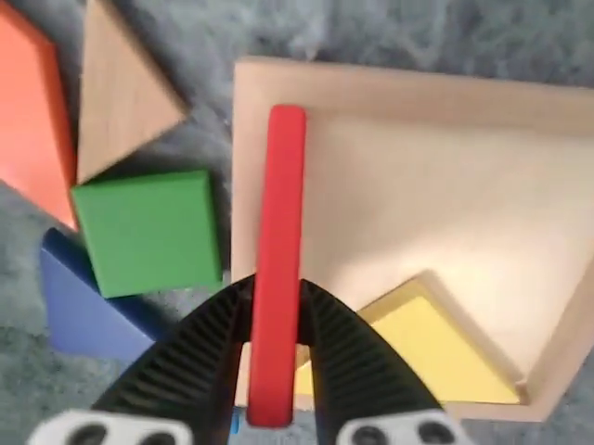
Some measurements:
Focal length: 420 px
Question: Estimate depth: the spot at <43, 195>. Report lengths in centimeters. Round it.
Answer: ~12 centimeters.

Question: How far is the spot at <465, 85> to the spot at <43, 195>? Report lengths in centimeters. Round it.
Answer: ~11 centimeters.

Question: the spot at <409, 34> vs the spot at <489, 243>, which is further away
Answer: The spot at <489, 243>.

